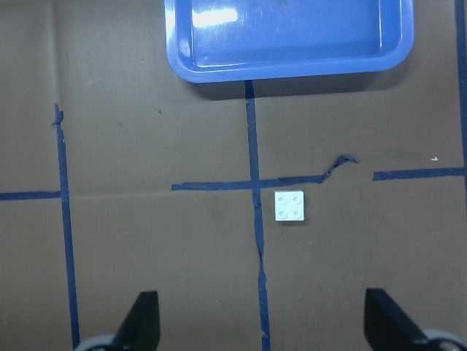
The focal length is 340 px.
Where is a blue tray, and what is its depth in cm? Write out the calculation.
Pixel: (221, 40)
Edge pixels: (166, 41), (412, 41)
Apparent size = 412 − 166 = 246 px
Real size ≈ 26.2 cm
Distance from the camera = focal length × real size / apparent size = 340 × 26.2 / 246 = 36.2 cm
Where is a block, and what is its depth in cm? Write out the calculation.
Pixel: (289, 201)
Edge pixels: (289, 191), (289, 220)
Apparent size = 220 − 191 = 29 px
Real size ≈ 3.3 cm
Distance from the camera = focal length × real size / apparent size = 340 × 3.3 / 29 = 38.7 cm
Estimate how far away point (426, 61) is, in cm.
37.7
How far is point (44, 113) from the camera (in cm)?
42.5
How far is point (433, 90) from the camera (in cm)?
37.8
